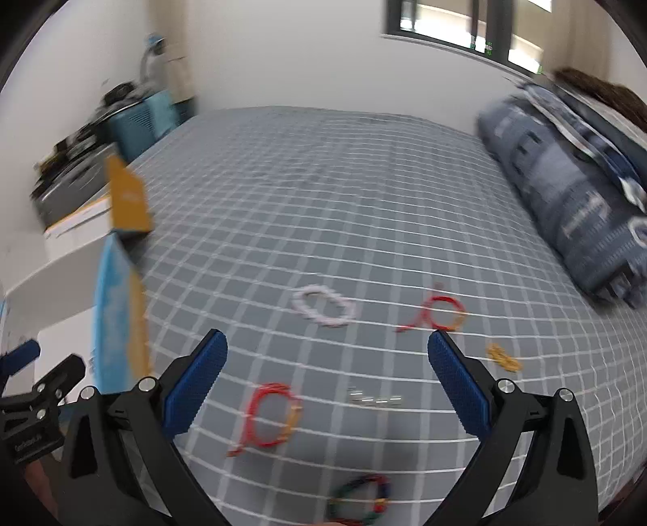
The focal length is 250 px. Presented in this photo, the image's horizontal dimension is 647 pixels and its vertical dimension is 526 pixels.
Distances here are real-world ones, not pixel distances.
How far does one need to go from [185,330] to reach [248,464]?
19.3 centimetres

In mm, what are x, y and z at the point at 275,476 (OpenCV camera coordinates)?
(-55, 213, 179)

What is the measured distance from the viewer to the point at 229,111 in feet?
3.24

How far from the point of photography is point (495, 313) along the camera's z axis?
32.4 centimetres

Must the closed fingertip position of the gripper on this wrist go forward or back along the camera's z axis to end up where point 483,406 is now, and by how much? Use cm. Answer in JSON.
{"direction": "back", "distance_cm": 7.1}

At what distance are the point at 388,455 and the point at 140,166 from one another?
1.11 m

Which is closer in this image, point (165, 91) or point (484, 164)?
point (484, 164)

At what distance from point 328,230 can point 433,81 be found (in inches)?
34.94

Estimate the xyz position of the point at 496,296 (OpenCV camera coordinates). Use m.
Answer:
(0.279, 0.055, 0.350)

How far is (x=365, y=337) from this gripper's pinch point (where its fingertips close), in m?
0.19

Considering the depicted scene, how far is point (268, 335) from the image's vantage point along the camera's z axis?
0.974ft

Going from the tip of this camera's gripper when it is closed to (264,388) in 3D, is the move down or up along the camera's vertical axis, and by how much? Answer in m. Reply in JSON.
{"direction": "down", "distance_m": 0.101}

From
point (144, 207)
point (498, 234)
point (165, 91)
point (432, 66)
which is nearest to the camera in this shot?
point (144, 207)

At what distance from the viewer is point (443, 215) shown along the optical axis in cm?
52.8

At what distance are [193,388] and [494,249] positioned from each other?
549 mm

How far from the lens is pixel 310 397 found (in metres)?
0.24

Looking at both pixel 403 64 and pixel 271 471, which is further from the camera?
pixel 403 64

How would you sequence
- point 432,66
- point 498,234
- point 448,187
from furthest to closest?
point 432,66 → point 448,187 → point 498,234

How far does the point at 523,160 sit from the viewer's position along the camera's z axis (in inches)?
21.19

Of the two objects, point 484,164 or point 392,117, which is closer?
point 484,164

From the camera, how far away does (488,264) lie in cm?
40.8

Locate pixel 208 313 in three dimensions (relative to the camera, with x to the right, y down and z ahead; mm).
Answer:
(-170, 69, 313)

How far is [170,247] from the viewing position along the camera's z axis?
40.7 centimetres

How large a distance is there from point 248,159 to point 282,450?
0.75 m

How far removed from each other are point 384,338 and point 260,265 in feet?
0.72

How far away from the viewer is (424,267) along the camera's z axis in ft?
1.31

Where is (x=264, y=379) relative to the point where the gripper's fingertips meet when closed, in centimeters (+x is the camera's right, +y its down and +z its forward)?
(-7.5, 9.4, 12.6)
